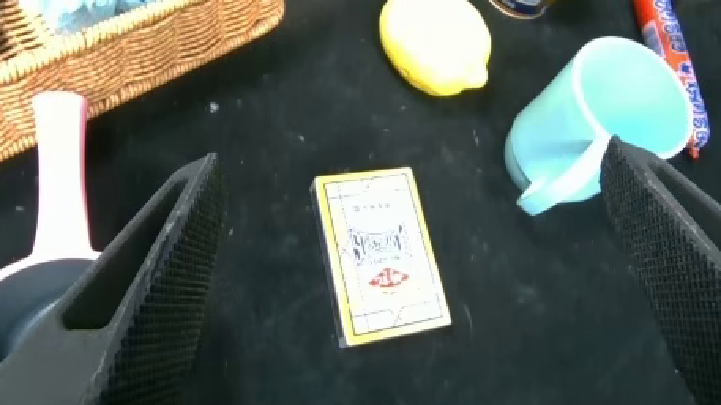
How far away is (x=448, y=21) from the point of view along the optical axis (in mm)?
324

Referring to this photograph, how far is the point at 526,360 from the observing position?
0.305 meters

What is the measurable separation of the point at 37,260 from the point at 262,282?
0.110 meters

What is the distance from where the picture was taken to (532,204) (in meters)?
0.309

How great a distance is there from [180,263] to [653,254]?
3.58 inches

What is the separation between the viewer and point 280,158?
31.8 cm

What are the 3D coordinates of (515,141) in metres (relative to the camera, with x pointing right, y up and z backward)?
(0.104, 0.042, -0.338)

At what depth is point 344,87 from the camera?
0.349 meters

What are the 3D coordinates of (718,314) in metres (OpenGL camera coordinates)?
(0.058, -0.018, -0.081)

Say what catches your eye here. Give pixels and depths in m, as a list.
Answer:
- box [382, 254]: 0.292 m

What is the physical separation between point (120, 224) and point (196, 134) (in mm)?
68

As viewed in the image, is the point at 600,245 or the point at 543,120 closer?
the point at 543,120

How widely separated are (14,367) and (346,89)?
298 mm

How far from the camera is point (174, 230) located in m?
0.094

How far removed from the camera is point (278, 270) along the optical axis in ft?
0.958

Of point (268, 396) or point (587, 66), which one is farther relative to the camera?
point (587, 66)

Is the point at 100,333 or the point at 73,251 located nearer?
the point at 100,333

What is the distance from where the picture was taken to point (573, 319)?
323 mm
